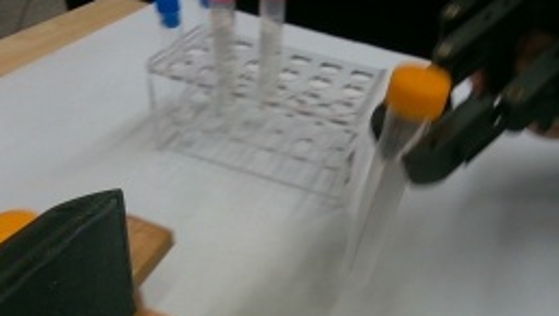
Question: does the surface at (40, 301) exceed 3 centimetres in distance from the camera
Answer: Yes.

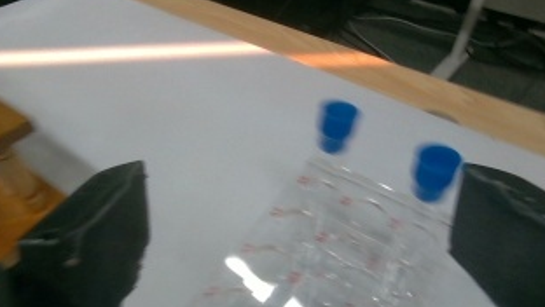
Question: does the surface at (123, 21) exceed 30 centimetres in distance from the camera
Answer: Yes.

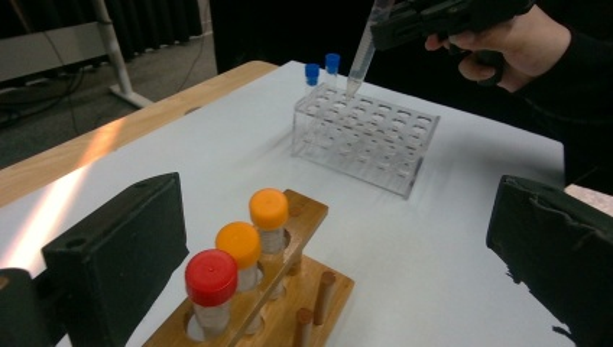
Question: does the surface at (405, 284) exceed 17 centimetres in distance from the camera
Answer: Yes.

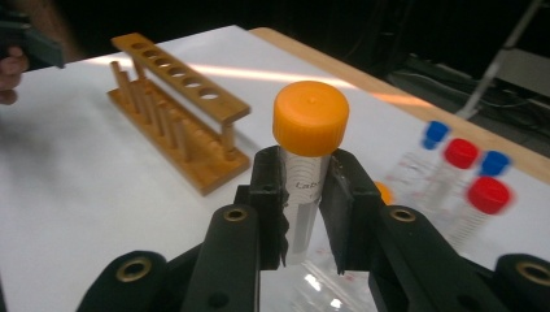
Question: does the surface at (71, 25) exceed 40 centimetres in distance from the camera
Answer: Yes.

